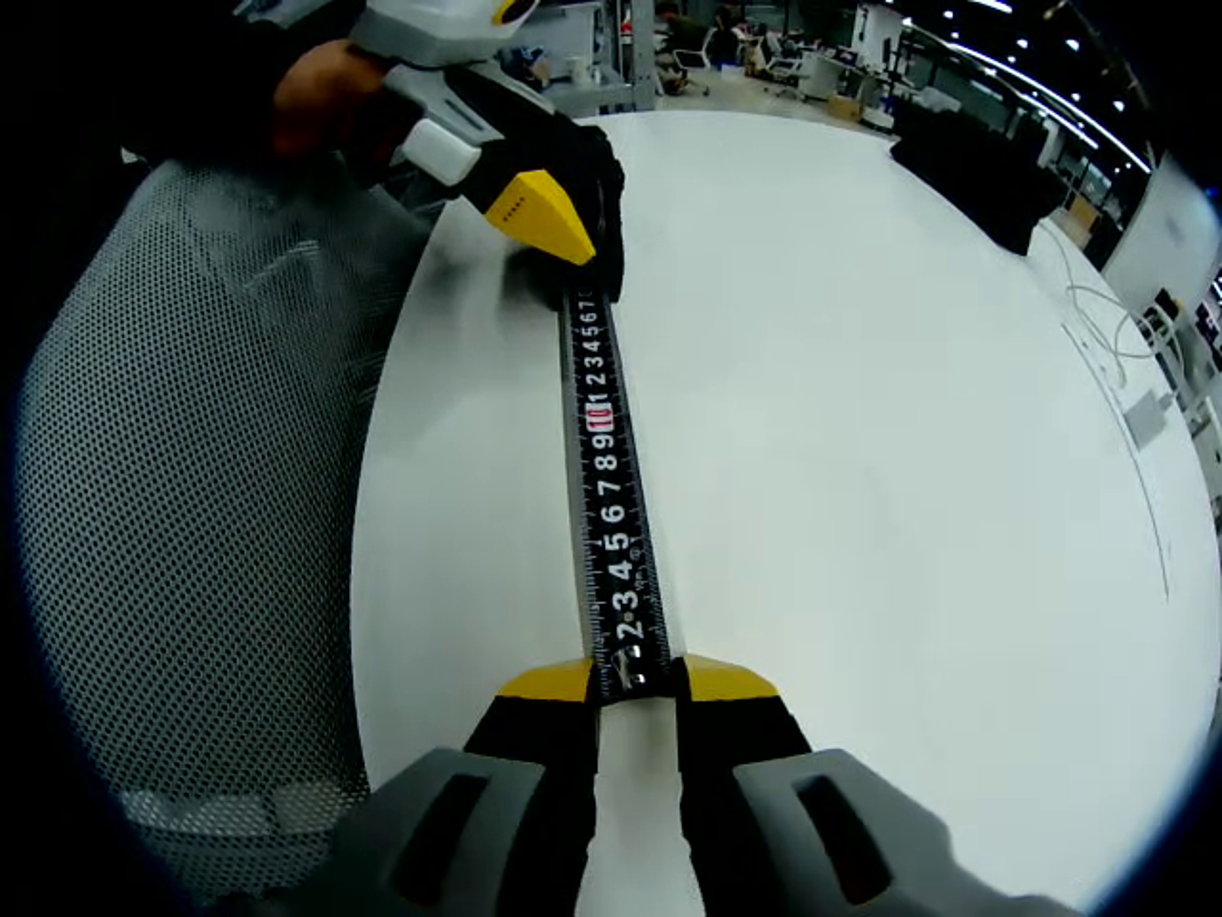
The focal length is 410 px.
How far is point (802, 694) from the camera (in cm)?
11.7
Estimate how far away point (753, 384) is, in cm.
17.3
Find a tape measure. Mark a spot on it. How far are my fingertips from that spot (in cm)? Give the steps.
Where the fingertips would meet: pixel (638, 655), depth ≈ 12.5 cm
Tape measure: pixel (617, 574), depth ≈ 12.5 cm
Ahead = object depth − fingertip depth = 12.5 − 12.5 = 0.0 cm
Right of the fingertips ≈ -0.7 cm
Down from the fingertips ≈ -2.9 cm
Distance = √(ahead² + right² + down²) = √(0.0² + (-0.7)² + (-2.9)²) = 3.0 cm
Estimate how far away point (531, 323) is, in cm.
19.6
